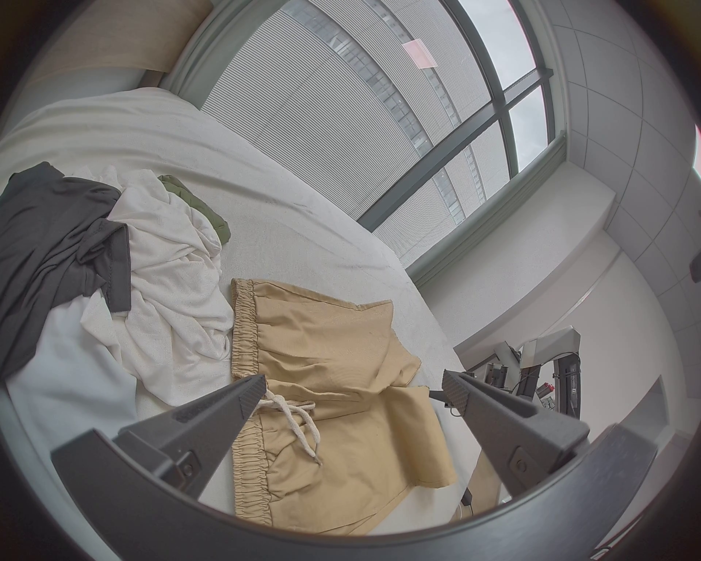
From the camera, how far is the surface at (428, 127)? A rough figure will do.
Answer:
Around 107cm.
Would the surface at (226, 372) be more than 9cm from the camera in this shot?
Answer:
yep
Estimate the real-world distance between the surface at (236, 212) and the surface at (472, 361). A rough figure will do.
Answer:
About 282cm apart.
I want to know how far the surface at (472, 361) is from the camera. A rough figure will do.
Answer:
The camera is 210cm from the surface at (472, 361).
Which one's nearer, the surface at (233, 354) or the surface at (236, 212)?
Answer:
Closer: the surface at (233, 354)
